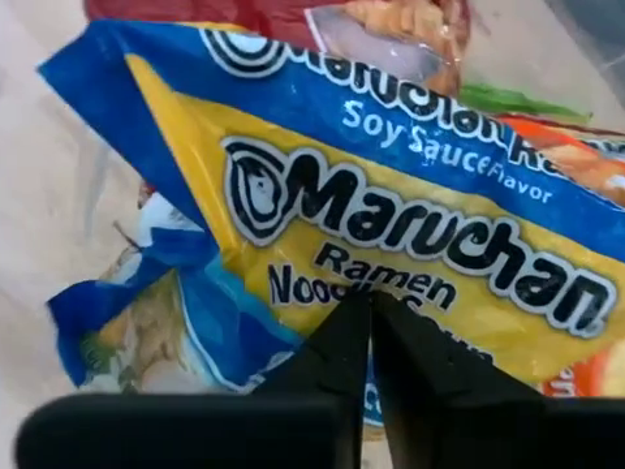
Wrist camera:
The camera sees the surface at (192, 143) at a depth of 9 cm.
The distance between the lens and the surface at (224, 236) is 10 cm.
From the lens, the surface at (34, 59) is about 21 cm away.
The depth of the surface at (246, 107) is 9 cm.
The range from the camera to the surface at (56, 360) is 22 cm.
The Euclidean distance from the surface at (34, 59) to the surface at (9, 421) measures 18 cm.
